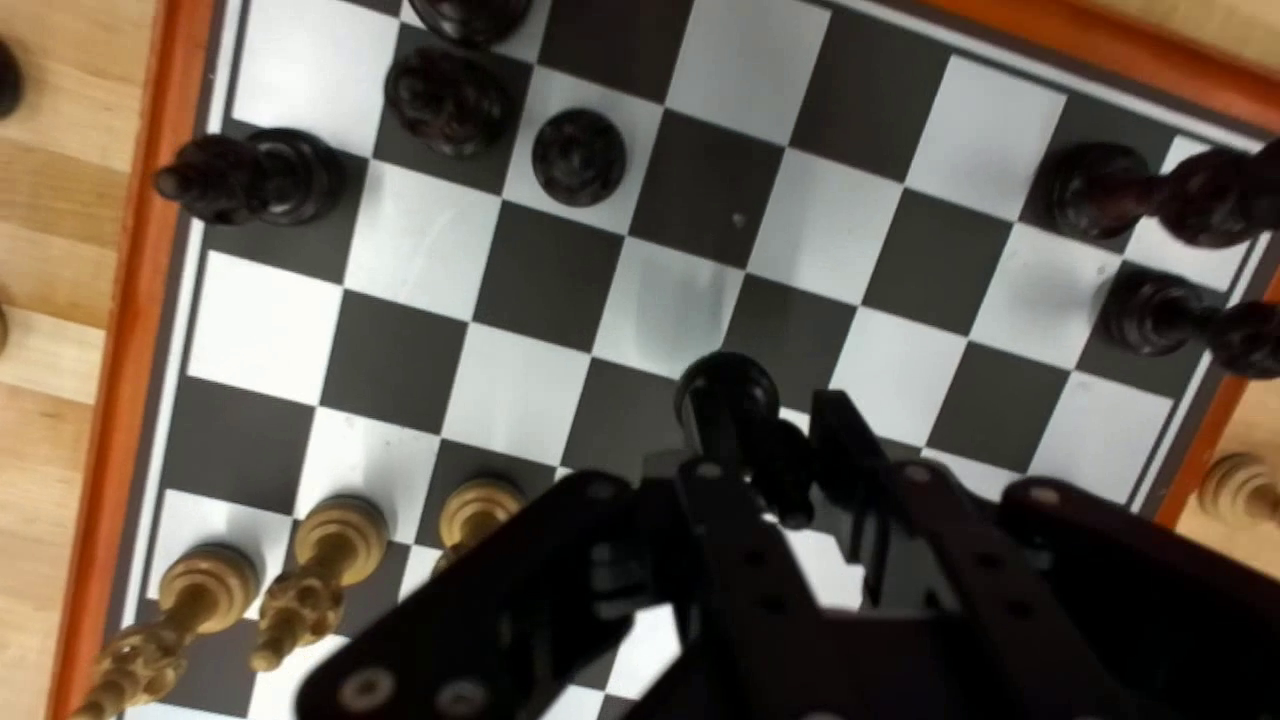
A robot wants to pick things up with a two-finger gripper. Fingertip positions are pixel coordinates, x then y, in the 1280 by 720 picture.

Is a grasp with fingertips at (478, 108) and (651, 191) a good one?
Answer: No

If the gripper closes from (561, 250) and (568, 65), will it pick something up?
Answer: Yes

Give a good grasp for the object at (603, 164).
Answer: [[545, 268], [599, 42]]

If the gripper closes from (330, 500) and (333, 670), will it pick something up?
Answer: Yes

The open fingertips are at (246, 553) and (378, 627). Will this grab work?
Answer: Yes

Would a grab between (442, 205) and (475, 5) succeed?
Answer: Yes

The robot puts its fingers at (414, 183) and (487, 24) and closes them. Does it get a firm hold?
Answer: Yes

